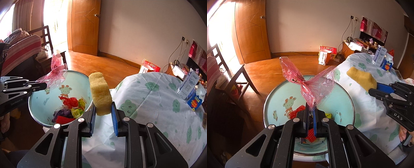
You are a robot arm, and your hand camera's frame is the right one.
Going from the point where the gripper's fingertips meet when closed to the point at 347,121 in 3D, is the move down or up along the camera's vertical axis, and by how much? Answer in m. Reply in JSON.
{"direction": "down", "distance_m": 0.060}

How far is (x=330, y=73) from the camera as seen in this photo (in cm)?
13.9

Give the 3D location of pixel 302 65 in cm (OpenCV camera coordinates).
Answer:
(-15.0, -33.5, 138.6)

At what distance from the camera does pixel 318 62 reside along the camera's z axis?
145.3 cm

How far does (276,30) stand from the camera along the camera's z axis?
47.59 inches

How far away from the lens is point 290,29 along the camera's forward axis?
126.0cm

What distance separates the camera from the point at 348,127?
0.201 ft

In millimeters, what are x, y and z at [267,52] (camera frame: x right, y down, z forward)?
(-908, -686, 1429)

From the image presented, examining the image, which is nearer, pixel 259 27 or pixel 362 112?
pixel 362 112

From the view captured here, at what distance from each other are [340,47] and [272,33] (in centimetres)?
150.4

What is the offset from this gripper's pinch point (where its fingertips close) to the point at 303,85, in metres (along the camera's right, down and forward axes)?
(-0.014, -0.035, 0.015)

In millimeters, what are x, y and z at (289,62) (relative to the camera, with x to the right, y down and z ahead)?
(-44, -46, 153)

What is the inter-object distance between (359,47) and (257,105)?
178.9 cm

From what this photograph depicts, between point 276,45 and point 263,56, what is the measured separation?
377mm

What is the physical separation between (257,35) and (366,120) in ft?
6.142

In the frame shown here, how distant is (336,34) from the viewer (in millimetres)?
1375

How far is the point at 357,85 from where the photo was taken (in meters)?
0.231

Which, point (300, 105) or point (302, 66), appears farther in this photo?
point (302, 66)

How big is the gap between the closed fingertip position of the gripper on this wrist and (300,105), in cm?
20.7

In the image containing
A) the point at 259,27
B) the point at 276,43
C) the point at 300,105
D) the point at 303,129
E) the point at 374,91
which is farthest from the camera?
the point at 276,43

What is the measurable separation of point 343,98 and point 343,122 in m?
0.072

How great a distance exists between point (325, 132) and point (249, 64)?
81.48 inches

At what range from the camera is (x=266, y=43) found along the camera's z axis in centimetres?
127.6

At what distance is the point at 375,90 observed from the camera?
127 mm

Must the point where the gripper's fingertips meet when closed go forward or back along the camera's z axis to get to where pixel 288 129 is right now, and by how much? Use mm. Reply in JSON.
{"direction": "back", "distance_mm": 71}

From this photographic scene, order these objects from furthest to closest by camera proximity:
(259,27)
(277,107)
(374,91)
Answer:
(259,27) → (277,107) → (374,91)

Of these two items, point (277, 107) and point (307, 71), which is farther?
point (307, 71)
